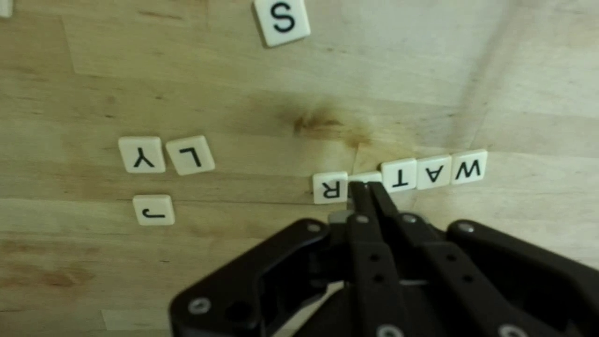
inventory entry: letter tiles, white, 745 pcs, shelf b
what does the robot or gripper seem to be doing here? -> it seems to be lining up letter tiles in a row to spell a word.
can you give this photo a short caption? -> gripper spelling with letter tiles on wood
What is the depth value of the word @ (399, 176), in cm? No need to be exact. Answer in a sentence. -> The distance from the camera to the word @ (399, 176) comes out to 19 cm.
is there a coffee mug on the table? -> no, there's no coffee mug in view.
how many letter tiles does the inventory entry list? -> the entry lists 745 pcs of letter tiles.
